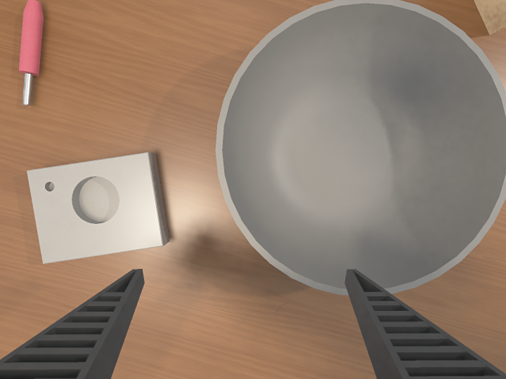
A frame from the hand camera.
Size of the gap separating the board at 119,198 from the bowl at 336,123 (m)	0.046 meters
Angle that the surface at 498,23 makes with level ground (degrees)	90°
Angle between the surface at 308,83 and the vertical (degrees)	52°
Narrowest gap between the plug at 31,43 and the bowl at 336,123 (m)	0.117 meters
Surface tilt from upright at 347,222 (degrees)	54°
